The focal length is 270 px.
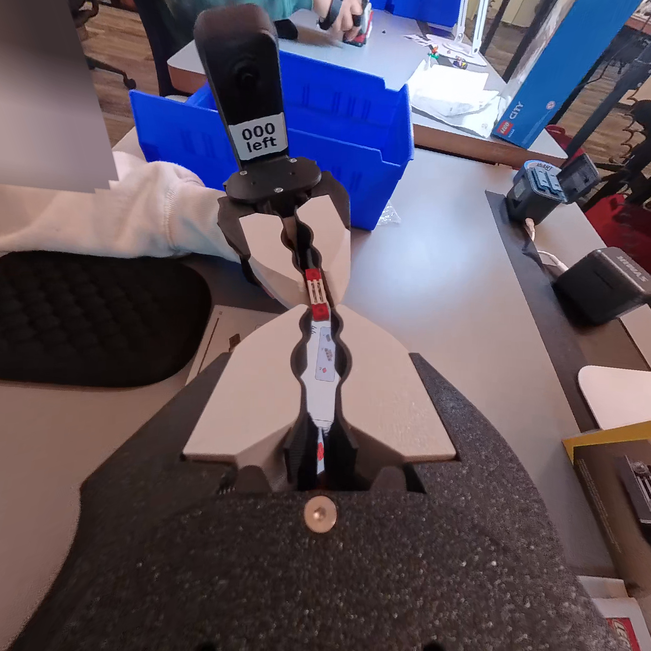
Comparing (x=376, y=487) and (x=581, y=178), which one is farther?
(x=581, y=178)

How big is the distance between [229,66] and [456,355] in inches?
11.41

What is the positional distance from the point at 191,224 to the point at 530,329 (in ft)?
1.25

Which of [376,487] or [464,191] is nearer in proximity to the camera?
[376,487]

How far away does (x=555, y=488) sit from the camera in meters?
0.23

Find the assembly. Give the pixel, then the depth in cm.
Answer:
[317, 294], 14.5 cm

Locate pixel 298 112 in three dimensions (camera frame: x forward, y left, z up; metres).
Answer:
(0.423, 0.041, 0.330)

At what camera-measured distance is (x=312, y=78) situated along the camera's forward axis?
1.281ft

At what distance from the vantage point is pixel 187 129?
0.28 metres

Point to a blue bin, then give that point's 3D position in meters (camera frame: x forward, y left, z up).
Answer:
(334, 141), at (0.268, -0.009, 0.181)

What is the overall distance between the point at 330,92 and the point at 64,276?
41.2 centimetres

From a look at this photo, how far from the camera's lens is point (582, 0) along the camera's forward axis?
0.38 m

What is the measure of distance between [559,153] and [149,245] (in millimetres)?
735

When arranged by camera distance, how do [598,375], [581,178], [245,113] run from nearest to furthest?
[245,113]
[598,375]
[581,178]

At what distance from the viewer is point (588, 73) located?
80.30 inches

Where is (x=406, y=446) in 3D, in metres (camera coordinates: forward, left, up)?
(0.066, -0.020, -0.029)

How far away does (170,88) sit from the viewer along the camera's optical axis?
75.9 centimetres

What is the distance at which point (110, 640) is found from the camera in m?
0.04

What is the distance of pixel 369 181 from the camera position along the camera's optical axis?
0.30 meters
